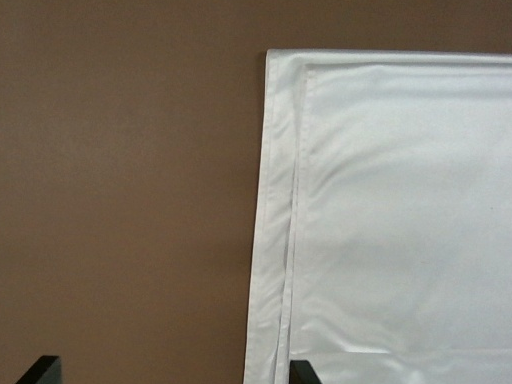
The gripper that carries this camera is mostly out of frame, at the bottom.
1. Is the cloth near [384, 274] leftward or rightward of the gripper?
For the cloth near [384, 274], it's right.
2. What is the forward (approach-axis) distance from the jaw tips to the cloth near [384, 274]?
Something like 31.8cm.
